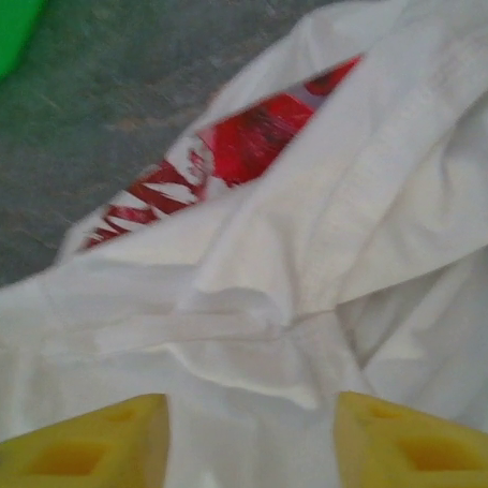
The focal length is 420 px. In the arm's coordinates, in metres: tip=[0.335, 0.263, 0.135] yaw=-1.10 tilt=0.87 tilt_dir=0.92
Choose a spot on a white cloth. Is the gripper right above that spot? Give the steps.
White cloth: at (401, 262)
Spot straight below the gripper: (367, 397)
Gap right in the image ≈ 0.027 m
Gap up in the image ≈ 0.049 m
Image right, in the arm's axes = (cos(yaw), sin(yaw)) = (cos(-1.10), sin(-1.10)) = (0.454, -0.891)
Image up, in the arm's axes = (-sin(yaw), cos(yaw)) = (0.891, 0.454)
Move = gap right * image right + gap up * image up = 0.027 * (0.454, -0.891) + 0.049 * (0.891, 0.454) = (0.056, -0.002) m
Target = tip + move = (0.335, 0.263) + (0.056, -0.002) = (0.391, 0.261) m
Length of the move = sqrt(0.056^2 + (-0.002)^2) = 0.056 m
Lined up (within 0.02 m)? 0.056 >= 0.02, so no
